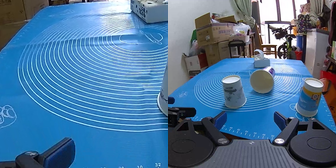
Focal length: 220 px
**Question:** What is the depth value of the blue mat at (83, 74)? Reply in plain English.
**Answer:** Seen from the camera, the blue mat at (83, 74) lies at a depth of 37.5 centimetres.

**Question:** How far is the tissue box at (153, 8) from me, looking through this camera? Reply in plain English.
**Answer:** The tissue box at (153, 8) lies at roughly 50.2 centimetres from the camera.

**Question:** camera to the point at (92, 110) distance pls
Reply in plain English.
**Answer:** The camera sees the point at (92, 110) at a depth of 29.6 centimetres.

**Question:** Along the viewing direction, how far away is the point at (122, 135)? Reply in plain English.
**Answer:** From the look of it, the point at (122, 135) is 25.1 centimetres from the camera.

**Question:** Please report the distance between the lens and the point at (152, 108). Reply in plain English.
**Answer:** The point at (152, 108) sits 27.9 centimetres from the camera.

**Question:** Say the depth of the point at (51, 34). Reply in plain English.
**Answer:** Seen from the camera, the point at (51, 34) lies at a depth of 54.2 centimetres.

